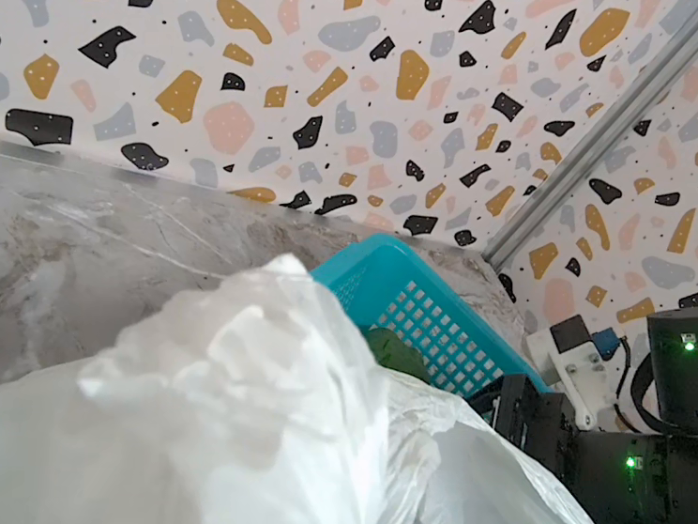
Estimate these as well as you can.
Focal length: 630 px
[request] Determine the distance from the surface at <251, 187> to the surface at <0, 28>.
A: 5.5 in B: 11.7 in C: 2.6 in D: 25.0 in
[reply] B
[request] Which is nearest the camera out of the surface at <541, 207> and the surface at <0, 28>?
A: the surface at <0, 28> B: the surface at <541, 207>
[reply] A
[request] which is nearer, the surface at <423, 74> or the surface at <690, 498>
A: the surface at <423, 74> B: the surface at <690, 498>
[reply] B
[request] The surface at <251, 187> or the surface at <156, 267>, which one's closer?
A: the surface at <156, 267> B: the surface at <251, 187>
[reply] A
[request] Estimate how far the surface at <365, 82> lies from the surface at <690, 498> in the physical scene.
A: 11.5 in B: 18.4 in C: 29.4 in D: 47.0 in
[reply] B
